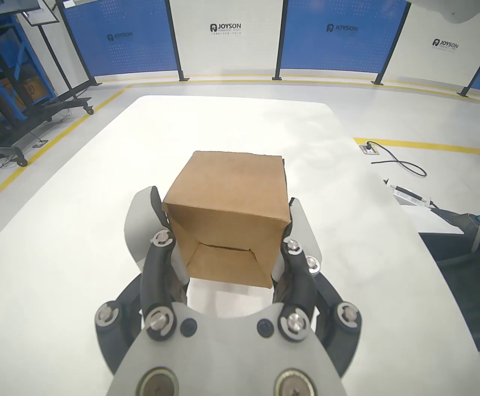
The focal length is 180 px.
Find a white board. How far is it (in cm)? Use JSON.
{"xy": [245, 45], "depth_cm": 229.6}
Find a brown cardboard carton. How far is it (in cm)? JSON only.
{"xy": [225, 205], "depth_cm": 10.5}
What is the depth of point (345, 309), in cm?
6.8
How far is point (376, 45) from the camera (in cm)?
211.2
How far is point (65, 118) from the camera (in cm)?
196.8
